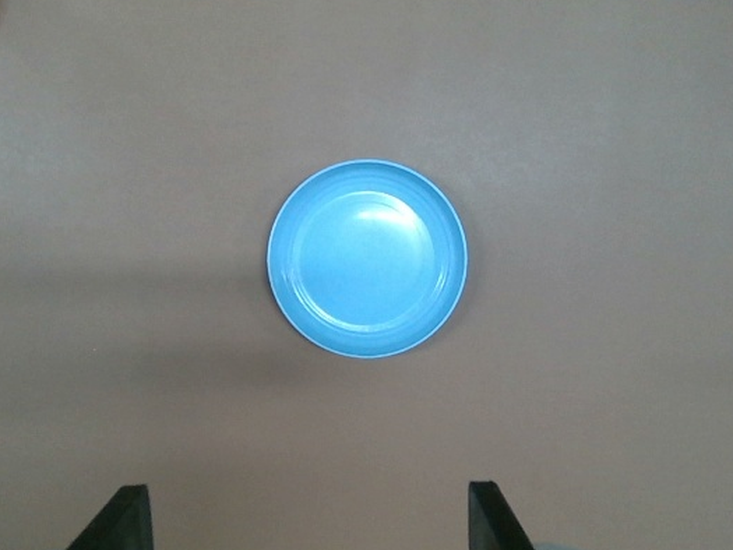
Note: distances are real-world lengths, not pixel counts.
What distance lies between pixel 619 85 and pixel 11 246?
643 mm

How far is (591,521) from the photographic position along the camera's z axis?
0.59 metres

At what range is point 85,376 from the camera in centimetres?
57.5

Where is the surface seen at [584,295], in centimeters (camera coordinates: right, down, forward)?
(22.4, 2.1, 56.4)

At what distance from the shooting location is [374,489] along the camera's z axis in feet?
1.94

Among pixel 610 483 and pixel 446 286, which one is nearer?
pixel 446 286

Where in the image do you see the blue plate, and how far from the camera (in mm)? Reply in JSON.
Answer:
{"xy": [367, 258], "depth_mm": 554}

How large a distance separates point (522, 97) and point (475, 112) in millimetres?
48

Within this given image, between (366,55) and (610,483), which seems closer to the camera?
(366,55)

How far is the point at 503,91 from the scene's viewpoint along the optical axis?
0.54 meters

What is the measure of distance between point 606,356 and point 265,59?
1.518 ft

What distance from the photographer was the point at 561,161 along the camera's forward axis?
548 mm

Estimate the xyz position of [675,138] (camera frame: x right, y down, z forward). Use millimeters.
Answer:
(304, -134, 545)

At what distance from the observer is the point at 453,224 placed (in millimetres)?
535

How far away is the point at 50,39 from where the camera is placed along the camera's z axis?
53.5cm

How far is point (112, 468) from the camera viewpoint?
588 mm

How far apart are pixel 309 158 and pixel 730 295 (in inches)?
17.85
